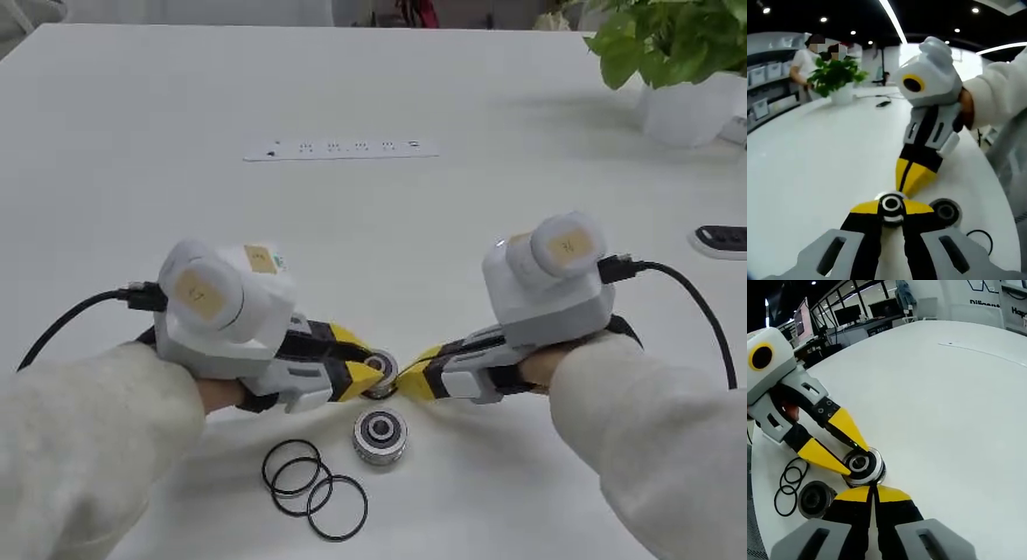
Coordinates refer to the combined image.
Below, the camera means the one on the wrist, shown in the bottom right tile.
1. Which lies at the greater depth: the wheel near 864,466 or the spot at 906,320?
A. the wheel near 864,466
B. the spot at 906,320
B
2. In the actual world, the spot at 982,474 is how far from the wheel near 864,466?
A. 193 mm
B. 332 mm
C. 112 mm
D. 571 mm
C
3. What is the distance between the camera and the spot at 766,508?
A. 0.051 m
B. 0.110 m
B
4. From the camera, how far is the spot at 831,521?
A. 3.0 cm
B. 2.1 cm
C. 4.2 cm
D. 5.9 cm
D
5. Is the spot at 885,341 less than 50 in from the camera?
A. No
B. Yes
B
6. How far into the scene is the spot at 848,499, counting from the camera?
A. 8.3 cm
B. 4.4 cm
A
